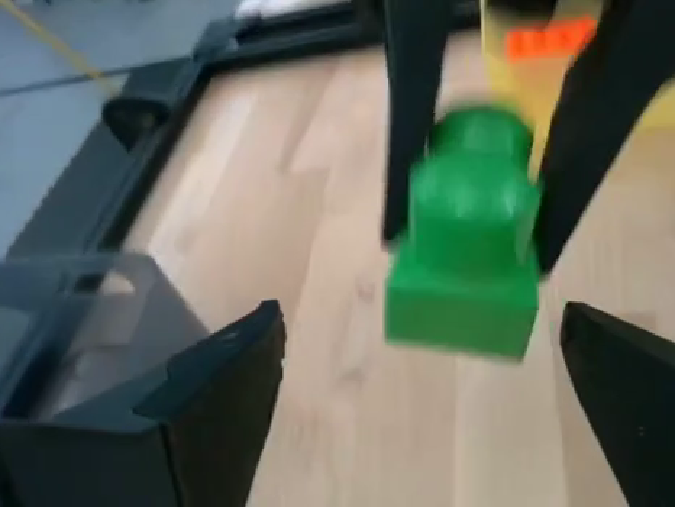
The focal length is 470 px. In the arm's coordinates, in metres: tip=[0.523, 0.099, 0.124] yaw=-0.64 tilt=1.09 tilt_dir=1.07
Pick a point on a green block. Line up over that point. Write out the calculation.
Green block: at (461, 287)
Going straight down, the gripper lands at: (424, 333)
Error right in the image: about 0.010 m
Error up in the image: about -0.002 m
Image right, in the arm's axes = (cos(yaw), sin(yaw)) = (cos(-0.64), sin(-0.64)) = (0.802, -0.597)
Image up, in the arm's axes = (-sin(yaw), cos(yaw)) = (0.597, 0.802)
Move = error right * image right + error up * image up = 0.010 * (0.802, -0.597) + (-0.002) * (0.597, 0.802) = (0.007, -0.008) m
Goal = tip + move = (0.523, 0.099) + (0.007, -0.008) = (0.530, 0.091) m
Length of the move = sqrt(0.007^2 + (-0.008)^2) = 0.011 m
Lined up before the move (within 0.02 m)? 0.011 < 0.02, so yes
